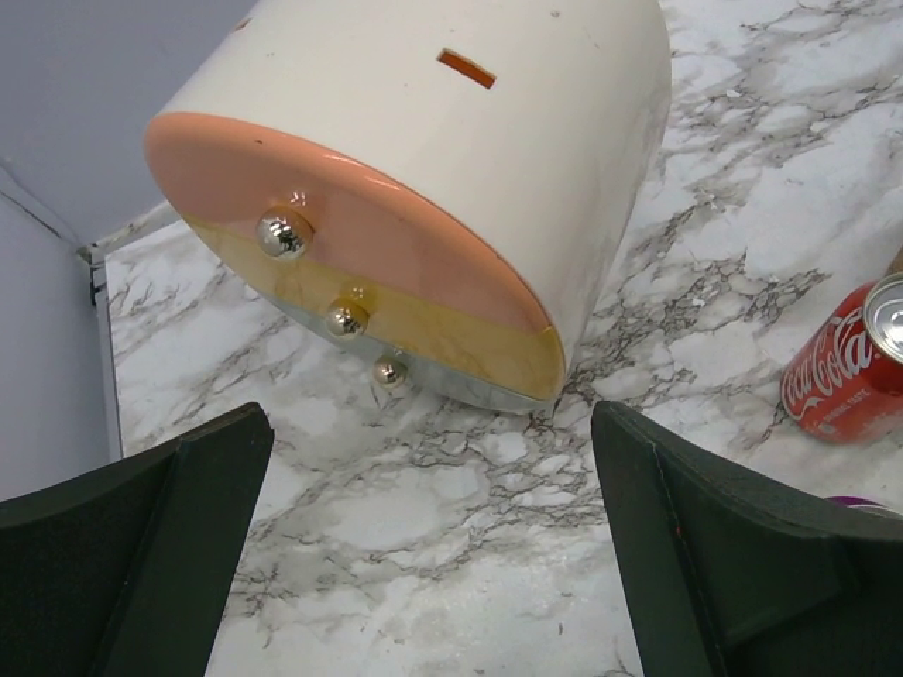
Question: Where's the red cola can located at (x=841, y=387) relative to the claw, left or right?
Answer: Right

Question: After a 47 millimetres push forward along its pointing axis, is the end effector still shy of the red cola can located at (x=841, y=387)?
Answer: Yes

